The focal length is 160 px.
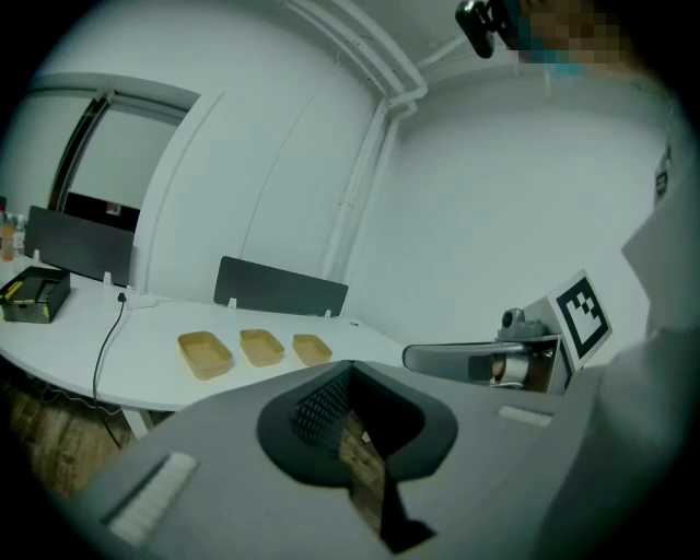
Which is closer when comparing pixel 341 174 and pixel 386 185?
pixel 341 174

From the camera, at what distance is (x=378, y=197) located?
1.28 m

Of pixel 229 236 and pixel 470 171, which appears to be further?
pixel 470 171

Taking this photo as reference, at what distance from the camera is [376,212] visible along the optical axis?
1.28 meters

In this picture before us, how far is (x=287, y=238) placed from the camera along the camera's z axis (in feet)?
3.10

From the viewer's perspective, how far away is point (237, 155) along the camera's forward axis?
64.6 cm

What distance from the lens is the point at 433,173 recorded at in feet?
3.59

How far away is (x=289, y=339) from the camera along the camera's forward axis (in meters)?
0.66

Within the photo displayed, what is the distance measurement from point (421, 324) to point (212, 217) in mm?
1325

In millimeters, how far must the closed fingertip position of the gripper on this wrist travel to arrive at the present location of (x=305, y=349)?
600

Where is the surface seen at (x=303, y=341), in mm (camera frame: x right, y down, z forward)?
(-191, 258, 649)

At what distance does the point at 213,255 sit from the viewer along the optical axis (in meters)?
0.70

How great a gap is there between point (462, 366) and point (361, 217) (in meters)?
1.27

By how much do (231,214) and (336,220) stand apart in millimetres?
638

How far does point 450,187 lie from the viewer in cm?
99.4

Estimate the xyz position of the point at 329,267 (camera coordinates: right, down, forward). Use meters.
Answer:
(-0.130, -0.081, 1.073)

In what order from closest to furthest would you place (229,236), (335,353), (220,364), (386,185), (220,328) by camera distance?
(220,364), (220,328), (335,353), (229,236), (386,185)

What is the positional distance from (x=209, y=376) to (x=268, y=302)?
1.847 feet

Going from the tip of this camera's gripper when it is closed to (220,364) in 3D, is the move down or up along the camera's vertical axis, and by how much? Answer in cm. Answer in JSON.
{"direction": "down", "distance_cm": 16.0}

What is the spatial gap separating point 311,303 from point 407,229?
867 mm

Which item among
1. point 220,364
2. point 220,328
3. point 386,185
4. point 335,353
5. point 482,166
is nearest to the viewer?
point 220,364

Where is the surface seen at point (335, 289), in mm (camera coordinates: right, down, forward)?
(-96, 64, 1095)

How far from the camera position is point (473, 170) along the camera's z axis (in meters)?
0.90

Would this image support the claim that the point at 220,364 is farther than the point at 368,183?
No

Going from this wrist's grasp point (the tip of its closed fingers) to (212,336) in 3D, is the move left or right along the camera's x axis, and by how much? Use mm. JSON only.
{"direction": "left", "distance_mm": 424}

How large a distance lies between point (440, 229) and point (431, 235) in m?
0.07

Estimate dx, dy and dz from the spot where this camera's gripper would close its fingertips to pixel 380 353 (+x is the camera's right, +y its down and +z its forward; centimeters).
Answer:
(14.8, 32.7, 68.8)
